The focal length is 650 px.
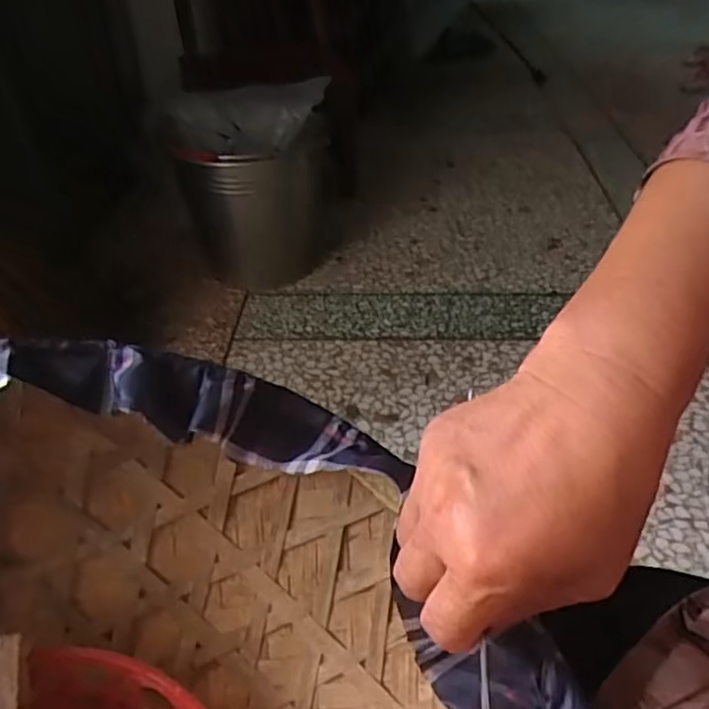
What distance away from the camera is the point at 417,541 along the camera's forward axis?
246 millimetres

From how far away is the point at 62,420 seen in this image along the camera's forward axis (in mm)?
318

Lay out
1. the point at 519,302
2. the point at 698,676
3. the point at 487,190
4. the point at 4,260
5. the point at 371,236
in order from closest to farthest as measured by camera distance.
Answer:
the point at 698,676
the point at 4,260
the point at 519,302
the point at 371,236
the point at 487,190

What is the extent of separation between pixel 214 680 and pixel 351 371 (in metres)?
0.782

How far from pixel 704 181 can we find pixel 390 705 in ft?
0.882

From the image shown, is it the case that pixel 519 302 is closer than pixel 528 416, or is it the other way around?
pixel 528 416

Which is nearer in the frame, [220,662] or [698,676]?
[698,676]

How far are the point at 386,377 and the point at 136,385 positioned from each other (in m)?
0.792

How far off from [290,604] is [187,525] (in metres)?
0.065

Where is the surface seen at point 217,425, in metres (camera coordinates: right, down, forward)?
(-0.063, 0.033, 0.297)

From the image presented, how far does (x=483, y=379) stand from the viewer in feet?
3.548

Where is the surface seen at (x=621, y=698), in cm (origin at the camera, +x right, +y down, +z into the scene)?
(12.3, 15.8, 29.7)

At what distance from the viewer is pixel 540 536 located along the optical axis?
215 millimetres

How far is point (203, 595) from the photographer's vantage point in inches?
12.86

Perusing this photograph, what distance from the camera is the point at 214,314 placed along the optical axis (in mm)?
1213

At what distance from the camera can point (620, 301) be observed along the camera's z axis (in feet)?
0.798

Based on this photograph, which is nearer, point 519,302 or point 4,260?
point 4,260

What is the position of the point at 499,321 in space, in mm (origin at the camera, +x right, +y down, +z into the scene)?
(267, -61, 1192)

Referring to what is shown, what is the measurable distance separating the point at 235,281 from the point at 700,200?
1105 mm

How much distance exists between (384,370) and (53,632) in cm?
80.4

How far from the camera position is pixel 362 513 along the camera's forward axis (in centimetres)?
32.2

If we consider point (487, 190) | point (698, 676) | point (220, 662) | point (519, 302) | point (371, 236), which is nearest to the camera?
point (698, 676)

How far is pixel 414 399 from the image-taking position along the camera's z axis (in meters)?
1.038
